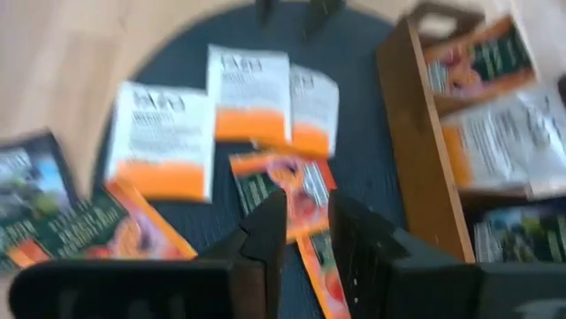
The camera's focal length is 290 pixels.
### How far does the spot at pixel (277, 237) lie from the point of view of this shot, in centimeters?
7.2 centimeters

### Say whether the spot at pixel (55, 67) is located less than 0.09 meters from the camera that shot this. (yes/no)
no

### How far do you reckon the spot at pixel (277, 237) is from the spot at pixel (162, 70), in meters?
0.198 meters

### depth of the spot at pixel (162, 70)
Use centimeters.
22.3 centimeters

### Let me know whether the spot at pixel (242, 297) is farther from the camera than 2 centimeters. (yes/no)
yes

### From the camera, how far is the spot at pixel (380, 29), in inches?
12.2 inches

